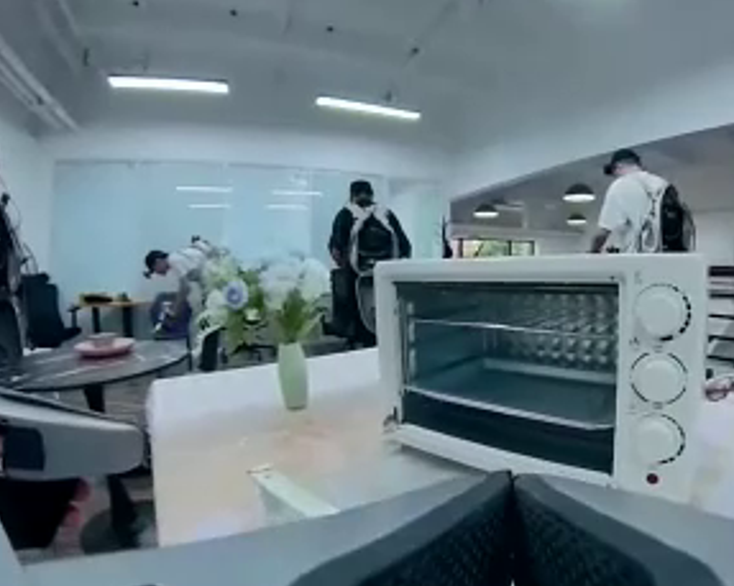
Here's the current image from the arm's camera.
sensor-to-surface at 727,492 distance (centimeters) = 28
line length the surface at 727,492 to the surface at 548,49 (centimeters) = 485
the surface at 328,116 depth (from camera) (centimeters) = 551
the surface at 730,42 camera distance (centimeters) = 185
